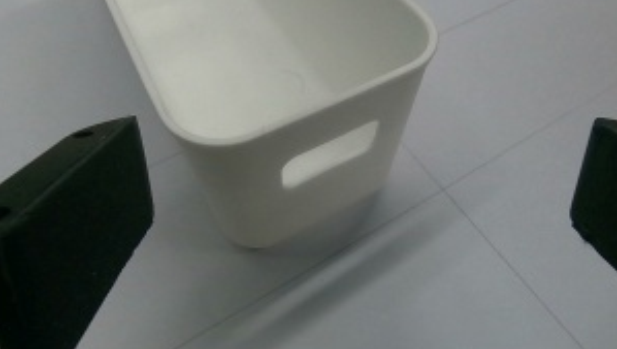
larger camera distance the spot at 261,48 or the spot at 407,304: spot at 261,48
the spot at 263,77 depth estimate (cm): 27.1
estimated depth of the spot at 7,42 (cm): 29.6
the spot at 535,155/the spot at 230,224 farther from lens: spot at 535,155
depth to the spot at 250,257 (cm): 21.1
